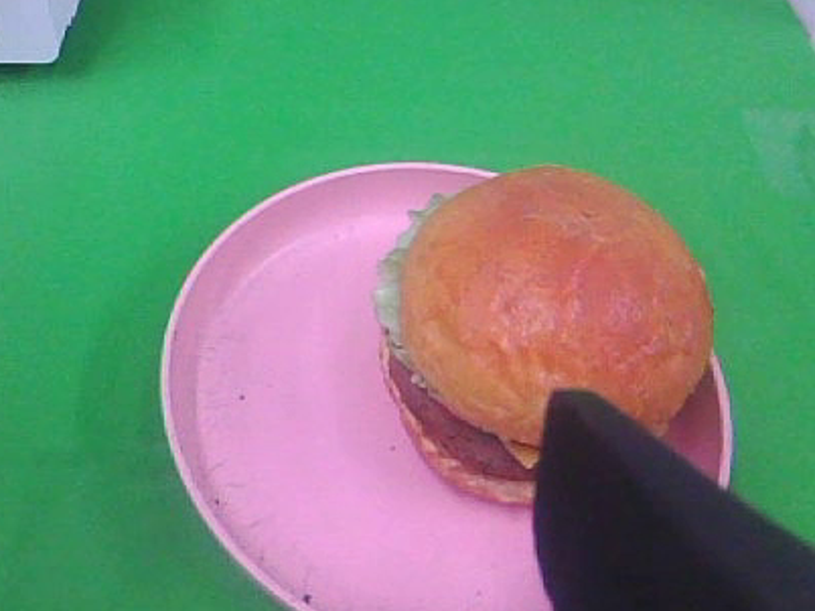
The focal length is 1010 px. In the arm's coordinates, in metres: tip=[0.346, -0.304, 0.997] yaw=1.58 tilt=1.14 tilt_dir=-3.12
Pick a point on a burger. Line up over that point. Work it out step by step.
Burger: at (538, 317)
Where the gripper would land: below the picture
Gap right in the picture ≈ 0.084 m
Gap up in the picture ≈ 0.127 m
Picture right, in the arm's axes = (cos(yaw), sin(yaw)) = (cos(1.58), sin(1.58)) = (-0.009, 1.000)
Picture up, in the arm's axes = (-sin(yaw), cos(yaw)) = (-1.000, -0.009)
Move = gap right · picture right + gap up · picture up = 0.084 · (-0.009, 1.000) + 0.127 · (-1.000, -0.009) = (-0.128, 0.083) m
Target = tip + move = (0.346, -0.304) + (-0.128, 0.083) = (0.218, -0.221) m
Distance to move = √((-0.128)² + 0.083²) = 0.153 m
Lined up already (within 0.02 m)? 0.153 ≥ 0.02, so no
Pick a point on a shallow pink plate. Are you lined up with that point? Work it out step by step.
Shallow pink plate: at (282, 431)
Where the gripper would land: below the picture
Gap right in the picture ≈ 0.006 m
Gap up in the picture ≈ 0.142 m
Picture right, in the arm's axes = (cos(yaw), sin(yaw)) = (cos(1.58), sin(1.58)) = (-0.009, 1.000)
Picture up, in the arm's axes = (-sin(yaw), cos(yaw)) = (-1.000, -0.009)
Move = gap right · picture right + gap up · picture up = 0.006 · (-0.009, 1.000) + 0.142 · (-1.000, -0.009) = (-0.142, 0.005) m
Target = tip + move = (0.346, -0.304) + (-0.142, 0.005) = (0.204, -0.299) m
Distance to move = √((-0.142)² + 0.005²) = 0.142 m
Lined up (within 0.02 m)? 0.142 ≥ 0.02, so no
